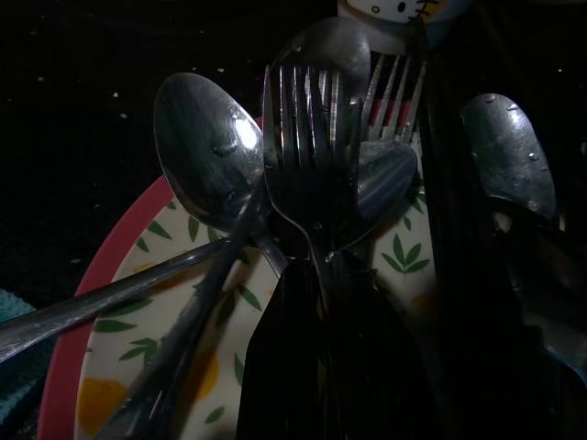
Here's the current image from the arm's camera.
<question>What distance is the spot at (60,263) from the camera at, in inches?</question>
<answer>I'd say 5.5 inches.</answer>
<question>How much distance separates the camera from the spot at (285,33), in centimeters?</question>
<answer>Close to 22.2 centimeters.</answer>
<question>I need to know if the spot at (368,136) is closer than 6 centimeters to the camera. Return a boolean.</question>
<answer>false</answer>
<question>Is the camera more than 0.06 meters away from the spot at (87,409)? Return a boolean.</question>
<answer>true</answer>
